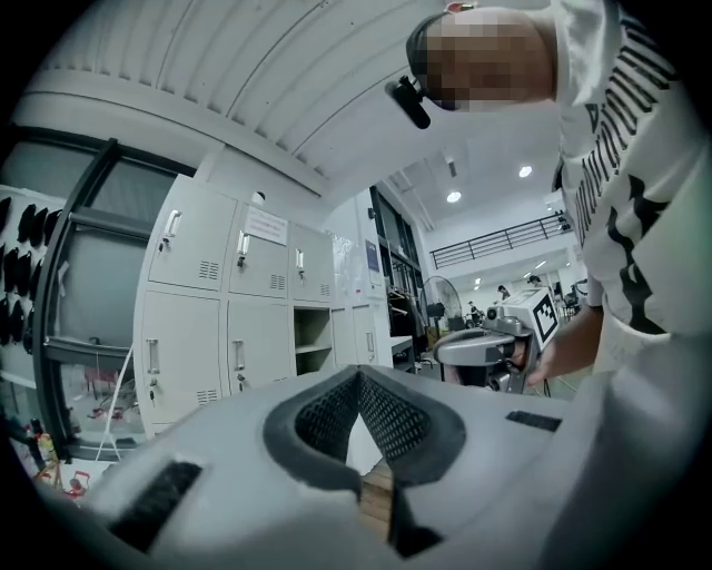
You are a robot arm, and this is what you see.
Can you tell how far the lockers at column 213, row 324 is from the camera?
A) 0.81m B) 0.47m C) 0.27m
B

Which one is closer to the lens, the spot at column 363, row 238 or the spot at column 339, row 233, in this image?
A) the spot at column 363, row 238 B) the spot at column 339, row 233
B

Looking at this photo, what's the depth of the spot at column 394, row 381?
A) 0.08m B) 0.05m C) 0.02m D) 0.03m
A

Tell me how far into the scene the spot at column 343, row 165 sits, measured from the camera.
A) 0.40m B) 1.62m C) 3.27m D) 0.80m
B

Tell which is farther away: the spot at column 381, row 293 or the spot at column 388, row 271.
A) the spot at column 381, row 293 B) the spot at column 388, row 271
B

Kindly provide the distance between the spot at column 388, row 271 and the spot at column 343, row 165.
A) 4.44m B) 2.25m
B

Quick one: depth of the spot at column 433, row 266?
A) 5.96m B) 9.57m
A

Between the lockers at column 213, row 324 and the spot at column 394, row 381, how far is it?
A) 2.19m B) 0.35m C) 0.65m D) 1.19m
C

